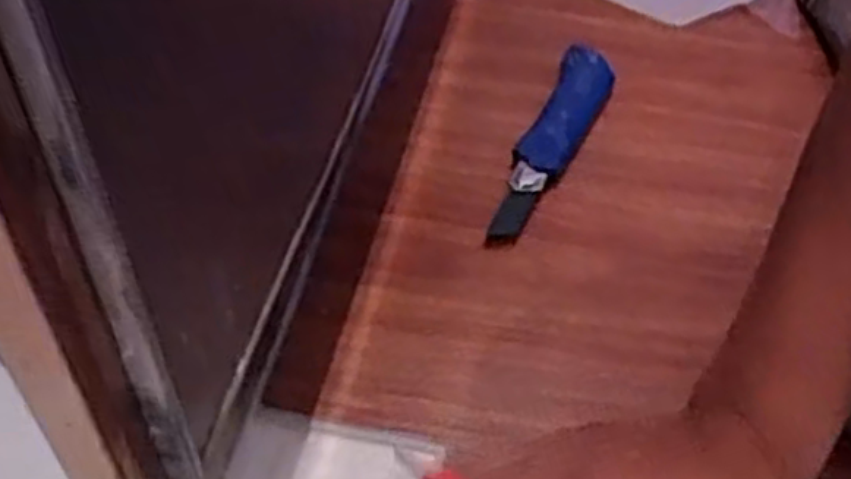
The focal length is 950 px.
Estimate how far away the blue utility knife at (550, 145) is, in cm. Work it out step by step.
Edge pixels: (599, 52), (496, 244)
Real size across the view ≈ 13.8 cm
Size in pixels = √((599 - 496)² + (244 - 52)²) = 218 px
Depth = focal length · real size / size in pixels = 950 · 13.8 / 218 = 60.1 cm
